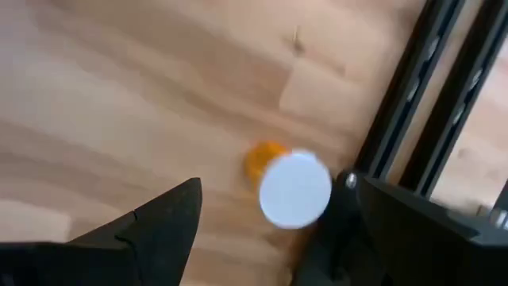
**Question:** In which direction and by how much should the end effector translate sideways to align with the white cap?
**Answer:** right by 1.2 centimetres

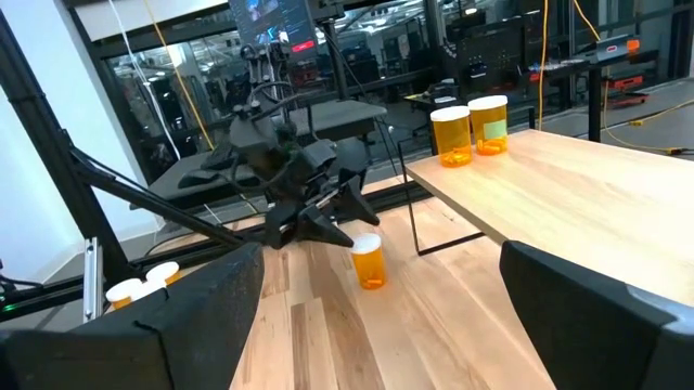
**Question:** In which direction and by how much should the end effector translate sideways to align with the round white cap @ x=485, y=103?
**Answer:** right by 14.8 centimetres

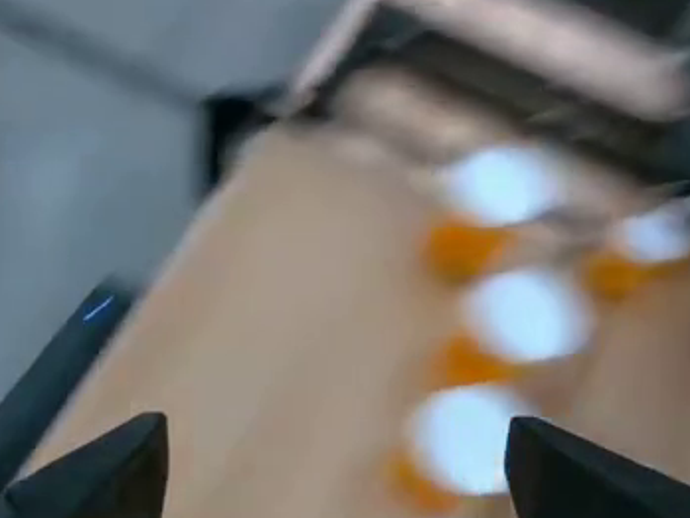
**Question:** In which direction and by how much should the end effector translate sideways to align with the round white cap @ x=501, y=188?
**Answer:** right by 8.5 centimetres

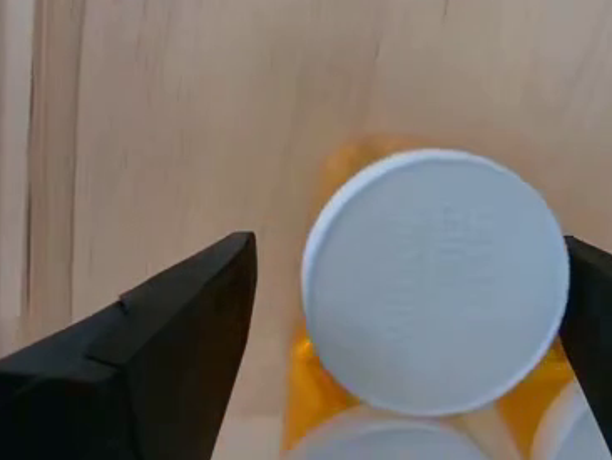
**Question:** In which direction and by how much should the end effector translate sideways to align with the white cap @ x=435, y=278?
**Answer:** right by 0.2 centimetres

